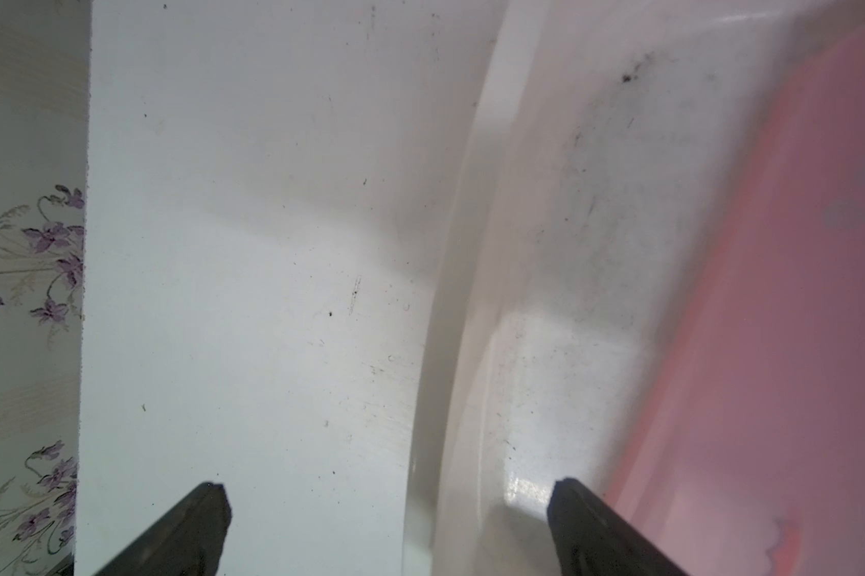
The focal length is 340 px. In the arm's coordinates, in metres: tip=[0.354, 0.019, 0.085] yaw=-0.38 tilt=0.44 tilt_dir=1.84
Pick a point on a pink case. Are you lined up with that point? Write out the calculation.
Pink case: pixel (751, 477)
Spot straight below the gripper: (393, 493)
Error right in the image ≈ 0.126 m
Error up in the image ≈ -0.020 m (measured in the arm's xy plane; from this camera angle, the point appears above the landing spot)
Image right, in the arm's axes = (cos(yaw), sin(yaw)) = (cos(-0.38), sin(-0.38)) = (0.929, -0.371)
Image up, in the arm's axes = (-sin(yaw), cos(yaw)) = (0.371, 0.929)
Move = error right × image right + error up × image up = 0.126 × (0.929, -0.371) + (-0.020) × (0.371, 0.929) = (0.110, -0.065) m
Goal = tip + move = (0.354, 0.019) + (0.110, -0.065) = (0.464, -0.046) m
Length of the move = √(0.110² + (-0.065)²) = 0.128 m
Lined up (within 0.02 m)? 0.128 ≥ 0.02, so no
